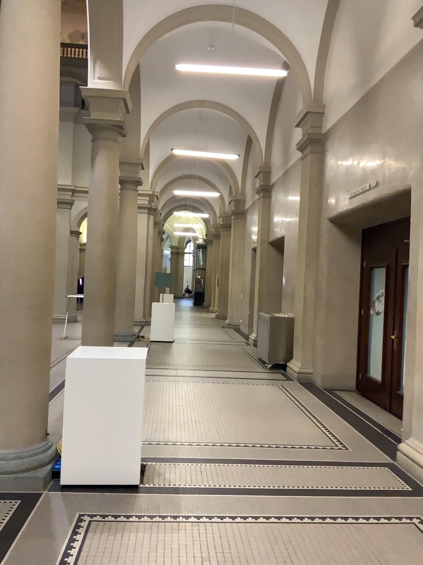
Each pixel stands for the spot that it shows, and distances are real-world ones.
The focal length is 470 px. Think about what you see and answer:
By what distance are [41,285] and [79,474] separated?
1.49m

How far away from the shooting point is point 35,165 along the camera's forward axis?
145 inches

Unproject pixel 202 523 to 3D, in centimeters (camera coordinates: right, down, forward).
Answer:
(-5, 166, 316)

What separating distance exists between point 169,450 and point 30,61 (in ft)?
11.5

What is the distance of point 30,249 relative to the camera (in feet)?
12.1

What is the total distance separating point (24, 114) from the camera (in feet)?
12.0

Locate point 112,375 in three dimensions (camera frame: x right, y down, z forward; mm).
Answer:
(-763, 766, 3648)

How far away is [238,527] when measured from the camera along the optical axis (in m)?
3.12

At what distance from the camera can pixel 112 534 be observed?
297 centimetres

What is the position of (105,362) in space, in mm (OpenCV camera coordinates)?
(-822, 670, 3682)

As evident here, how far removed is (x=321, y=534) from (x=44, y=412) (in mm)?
2293

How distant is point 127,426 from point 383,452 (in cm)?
263

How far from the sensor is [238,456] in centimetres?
431

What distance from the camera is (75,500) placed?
3359 mm

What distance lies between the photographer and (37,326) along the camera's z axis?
12.3 ft

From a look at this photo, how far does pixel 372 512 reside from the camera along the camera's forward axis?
3.39 meters
